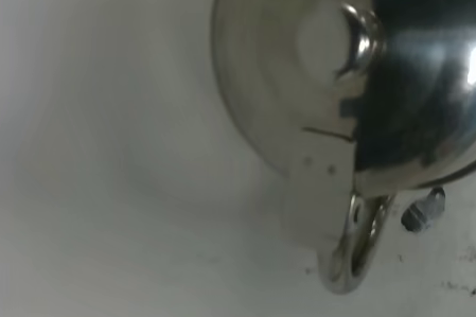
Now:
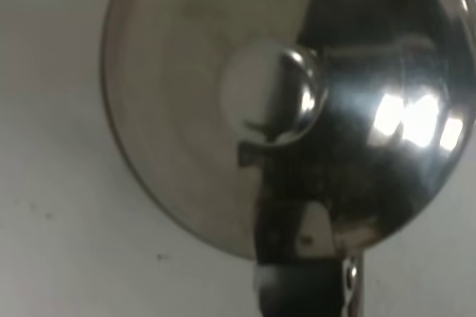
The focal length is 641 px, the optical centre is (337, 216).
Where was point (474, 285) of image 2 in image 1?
out of view
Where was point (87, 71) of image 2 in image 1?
[216, 132]
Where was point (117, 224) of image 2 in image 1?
[267, 252]
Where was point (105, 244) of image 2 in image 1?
[262, 271]
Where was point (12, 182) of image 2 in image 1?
[180, 240]
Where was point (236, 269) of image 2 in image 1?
[374, 265]
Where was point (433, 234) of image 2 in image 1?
out of view
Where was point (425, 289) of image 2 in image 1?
out of view
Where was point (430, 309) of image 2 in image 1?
out of view
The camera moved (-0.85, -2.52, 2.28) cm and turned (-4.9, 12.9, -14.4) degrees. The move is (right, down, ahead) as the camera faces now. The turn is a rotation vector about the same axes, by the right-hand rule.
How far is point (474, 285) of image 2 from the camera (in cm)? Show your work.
In image 1: out of view, so can't triangulate
Estimated depth ≈ 22.0 cm
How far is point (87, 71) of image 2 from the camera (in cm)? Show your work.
In image 1: (216, 132)
Lens distortion: small
Corrected for the turn = (216, 132) rotated by (4.9, -12.9, 14.4) degrees = (90, 19)
Disparity in y = 19 - 71 = -52 px
Pixels from centre = 19 - 216 = -197 px
Depth = (focal length * move down - pixels from centre * move ahead) / disparity = (641 * (-2.52) - (-197) * 2.28) / (-52) = (-1615.32 - (-449.16)) / (-52) = -1166.16 / (-52) = 22.4 cm
